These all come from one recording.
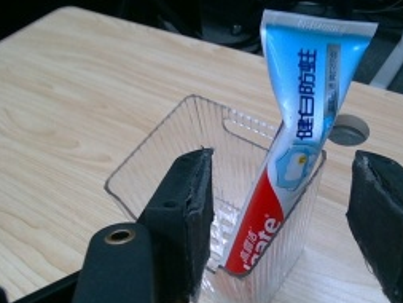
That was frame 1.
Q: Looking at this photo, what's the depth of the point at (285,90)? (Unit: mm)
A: roughly 159 millimetres
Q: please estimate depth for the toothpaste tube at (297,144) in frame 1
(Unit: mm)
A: roughly 163 millimetres
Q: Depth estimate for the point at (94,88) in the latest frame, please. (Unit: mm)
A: roughly 480 millimetres
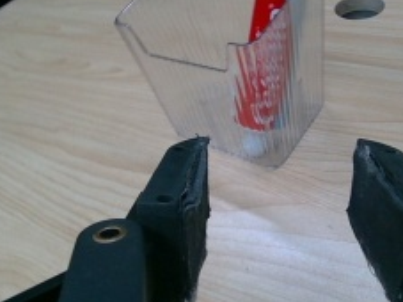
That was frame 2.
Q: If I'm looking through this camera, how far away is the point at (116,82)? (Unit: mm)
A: roughly 406 millimetres
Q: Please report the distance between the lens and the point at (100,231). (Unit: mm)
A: roughly 72 millimetres
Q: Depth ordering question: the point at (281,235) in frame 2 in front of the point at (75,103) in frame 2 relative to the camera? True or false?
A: true
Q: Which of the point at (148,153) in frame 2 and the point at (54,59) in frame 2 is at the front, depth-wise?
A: the point at (148,153) in frame 2
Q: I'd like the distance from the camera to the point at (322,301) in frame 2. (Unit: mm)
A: roughly 200 millimetres
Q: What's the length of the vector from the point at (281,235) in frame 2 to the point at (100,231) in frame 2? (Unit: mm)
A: roughly 178 millimetres
